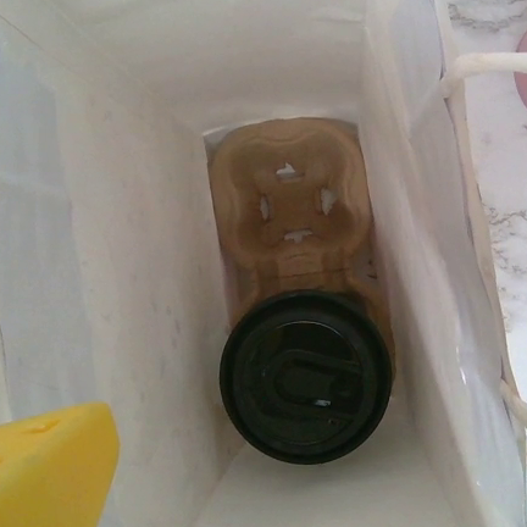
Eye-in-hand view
Would the brown cardboard carrier need a longer hook than the takeout coffee to pull it in to the camera?
yes

For someone behind the camera facing the same way, is the white paper bag near (150, 253) on their left-hand side?
yes

Pushing the white paper bag near (150, 253) from its right side in the image, would it travel toward the edge or the middle of the photo?
the edge

